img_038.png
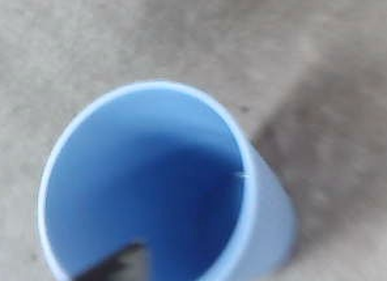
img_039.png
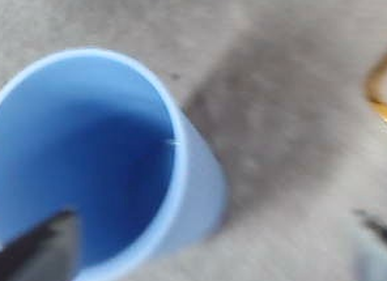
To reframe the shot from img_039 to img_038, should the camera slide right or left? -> Left.
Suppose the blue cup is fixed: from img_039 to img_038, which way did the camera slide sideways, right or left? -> Left.
